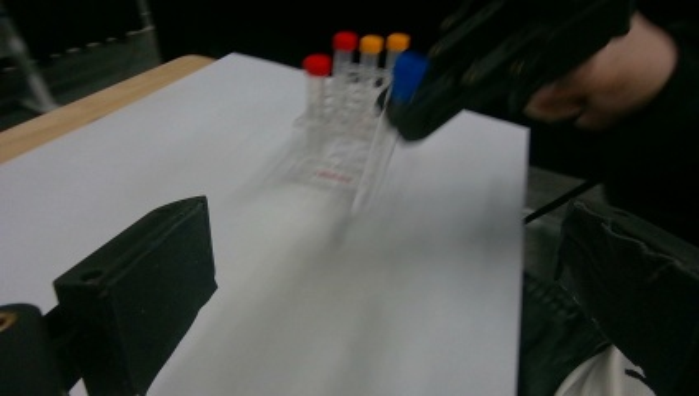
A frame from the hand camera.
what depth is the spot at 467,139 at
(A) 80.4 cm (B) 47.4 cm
(B) 47.4 cm
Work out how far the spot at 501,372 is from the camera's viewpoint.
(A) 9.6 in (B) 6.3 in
(A) 9.6 in
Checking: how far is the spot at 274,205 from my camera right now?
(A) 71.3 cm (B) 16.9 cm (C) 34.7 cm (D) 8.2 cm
(C) 34.7 cm
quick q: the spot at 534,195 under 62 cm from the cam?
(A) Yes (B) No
(B) No
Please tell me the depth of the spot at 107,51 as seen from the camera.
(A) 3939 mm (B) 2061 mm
(B) 2061 mm
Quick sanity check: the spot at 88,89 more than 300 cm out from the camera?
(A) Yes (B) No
(B) No
